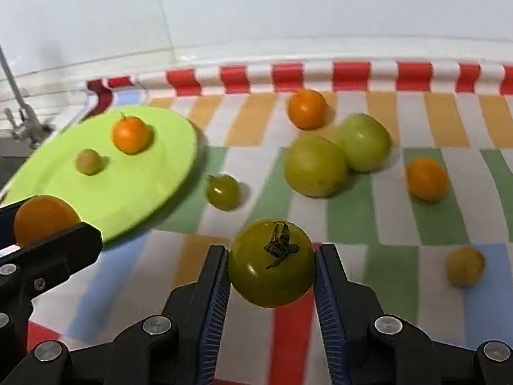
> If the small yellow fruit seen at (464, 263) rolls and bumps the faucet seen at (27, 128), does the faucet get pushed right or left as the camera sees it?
left
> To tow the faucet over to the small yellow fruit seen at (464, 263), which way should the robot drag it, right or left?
right
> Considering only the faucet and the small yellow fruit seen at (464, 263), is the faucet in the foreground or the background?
the background
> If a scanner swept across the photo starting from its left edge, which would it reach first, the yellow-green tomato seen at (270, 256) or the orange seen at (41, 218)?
the orange
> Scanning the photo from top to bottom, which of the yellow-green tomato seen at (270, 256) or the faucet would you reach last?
the yellow-green tomato
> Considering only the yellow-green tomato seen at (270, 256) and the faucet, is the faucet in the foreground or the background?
the background
